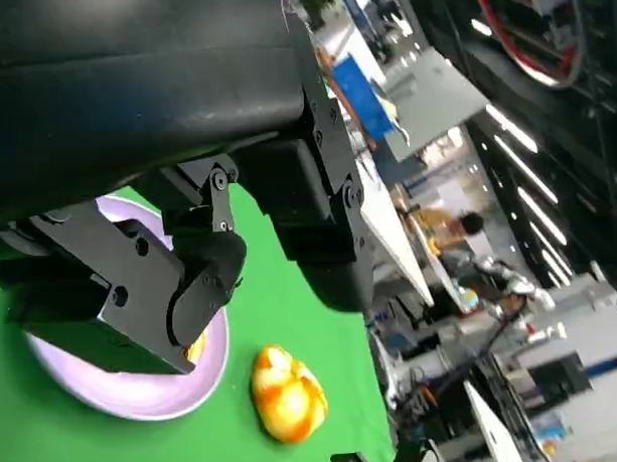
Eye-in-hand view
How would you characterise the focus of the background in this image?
The background appears blurred and lacks fine detail.
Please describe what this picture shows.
A black robotic gripper is positioned over a green surface holding a round plate and a bread-like item, with a cluttered workshop-like room visible in the tilted background.
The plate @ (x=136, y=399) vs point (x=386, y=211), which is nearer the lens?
the plate @ (x=136, y=399)
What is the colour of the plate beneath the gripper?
Pale pinkish purple
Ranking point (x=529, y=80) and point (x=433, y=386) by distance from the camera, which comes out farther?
point (x=529, y=80)
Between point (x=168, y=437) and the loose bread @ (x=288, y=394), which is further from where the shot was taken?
the loose bread @ (x=288, y=394)
